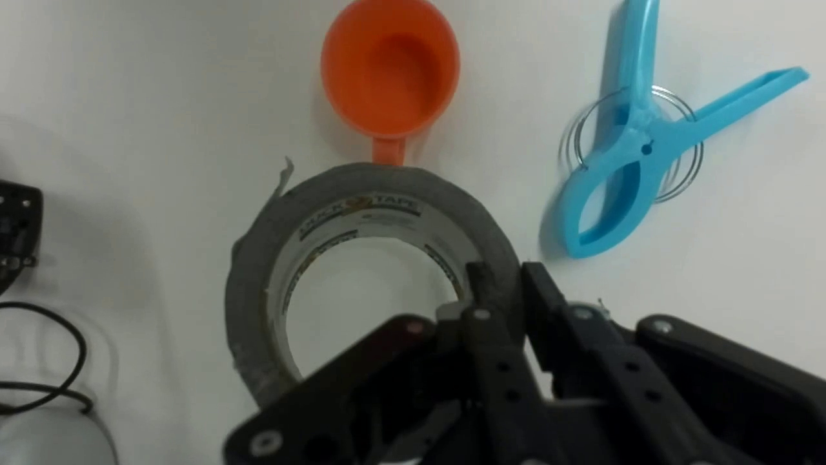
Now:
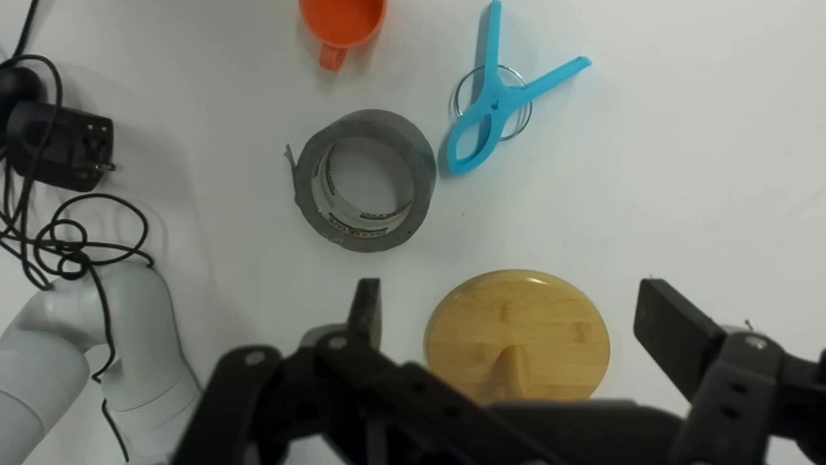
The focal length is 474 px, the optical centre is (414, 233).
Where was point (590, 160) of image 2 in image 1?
[784, 230]
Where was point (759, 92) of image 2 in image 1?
out of view
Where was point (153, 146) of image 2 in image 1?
[102, 228]
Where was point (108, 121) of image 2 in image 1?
[35, 192]
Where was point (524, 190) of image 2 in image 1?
[678, 280]
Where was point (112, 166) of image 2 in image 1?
[33, 261]
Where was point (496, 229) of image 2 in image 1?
hidden
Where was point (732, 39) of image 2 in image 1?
out of view
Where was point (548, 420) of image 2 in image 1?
on the gripper
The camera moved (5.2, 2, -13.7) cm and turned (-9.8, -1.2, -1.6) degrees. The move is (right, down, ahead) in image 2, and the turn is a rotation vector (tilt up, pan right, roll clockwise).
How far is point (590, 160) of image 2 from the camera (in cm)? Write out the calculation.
Same point in image 1: (784, 230)
Lens distortion: small
Corrected for the turn = (784, 230) rotated by (9.8, 1.2, 1.6) degrees = (807, 158)
Parallax in x = 807 - 590 = 217 px
Pixels from centre = 807 - 414 = 393 px
Depth = (focal length * move right - pixels from centre * move ahead) / parallax = (474 * 5.2 - 393 * (-13.7)) / 217 = (2464.8 - (-5384.1)) / 217 = 7848.9 / 217 = 36.2 cm
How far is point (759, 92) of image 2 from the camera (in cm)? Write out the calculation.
Same point in image 1: out of view, so can't triangulate
Estimated depth: about 33.0 cm
